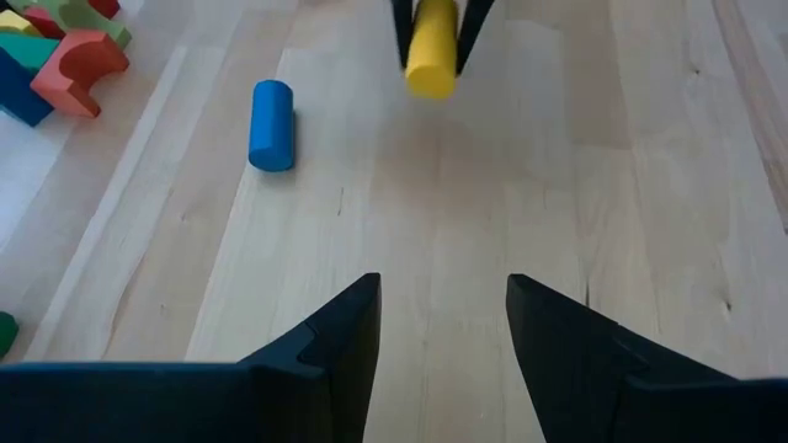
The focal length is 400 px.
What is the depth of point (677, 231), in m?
0.27
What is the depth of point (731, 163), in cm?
28.9
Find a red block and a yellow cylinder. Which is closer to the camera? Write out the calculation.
Red block: pixel (89, 57), depth ≈ 30.6 cm
Yellow cylinder: pixel (431, 68), depth ≈ 22.7 cm
Depths: 22.7 < 30.6
Closer: yellow cylinder
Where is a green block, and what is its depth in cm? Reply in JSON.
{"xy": [31, 49], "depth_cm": 29.5}
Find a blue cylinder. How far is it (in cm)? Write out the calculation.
Pixel: (272, 154)
Edges: (271, 80), (271, 171)
Size in the image = 171 - 80 = 91 px
Actual size ≈ 6.6 cm
Distance = focal length * actual size / size in the image = 400 * 6.6 / 91 = 29.0 cm
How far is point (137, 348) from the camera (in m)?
0.23
